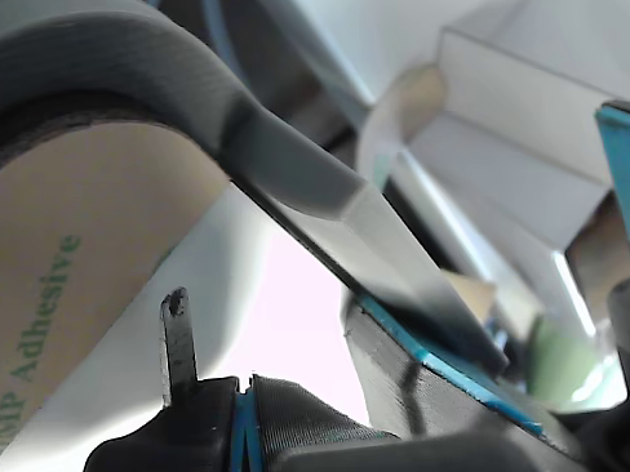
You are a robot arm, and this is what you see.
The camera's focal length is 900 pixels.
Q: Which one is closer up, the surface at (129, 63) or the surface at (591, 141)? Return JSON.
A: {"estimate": "surface at (129, 63)"}
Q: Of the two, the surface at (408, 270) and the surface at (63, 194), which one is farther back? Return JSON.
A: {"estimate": "surface at (408, 270)"}
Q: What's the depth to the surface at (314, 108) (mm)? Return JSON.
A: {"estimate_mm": 320}
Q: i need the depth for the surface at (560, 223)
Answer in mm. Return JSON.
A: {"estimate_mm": 298}
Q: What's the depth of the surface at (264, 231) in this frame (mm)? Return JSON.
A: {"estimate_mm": 128}
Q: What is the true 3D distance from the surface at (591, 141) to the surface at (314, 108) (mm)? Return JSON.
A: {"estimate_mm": 100}
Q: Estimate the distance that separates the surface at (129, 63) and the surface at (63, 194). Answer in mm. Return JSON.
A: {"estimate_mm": 18}
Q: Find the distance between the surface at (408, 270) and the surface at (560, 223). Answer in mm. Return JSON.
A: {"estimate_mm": 182}
